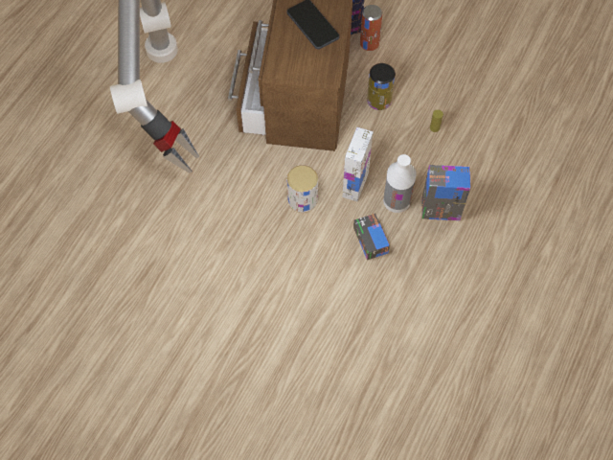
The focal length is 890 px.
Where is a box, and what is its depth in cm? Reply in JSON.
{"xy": [371, 237], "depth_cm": 213.7}
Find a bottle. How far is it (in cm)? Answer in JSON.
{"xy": [399, 185], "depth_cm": 209.6}
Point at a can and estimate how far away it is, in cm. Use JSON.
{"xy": [371, 27], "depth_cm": 235.3}
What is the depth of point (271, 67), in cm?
209.2
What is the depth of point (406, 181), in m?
2.091
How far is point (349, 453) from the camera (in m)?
1.941
